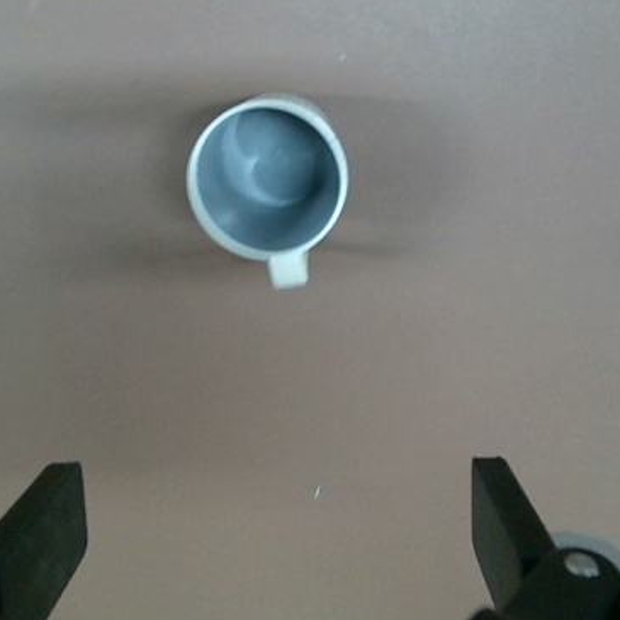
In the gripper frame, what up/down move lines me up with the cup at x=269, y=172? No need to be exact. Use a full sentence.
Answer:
The gripper's vertical error to the cup at x=269, y=172, expressed in its own frame, is 7 cm up.
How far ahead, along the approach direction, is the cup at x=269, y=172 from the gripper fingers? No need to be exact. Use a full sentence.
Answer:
For the fingertips to be even with the cup at x=269, y=172, the arm must advance 27 cm.
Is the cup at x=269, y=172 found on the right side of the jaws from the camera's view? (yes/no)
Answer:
No.
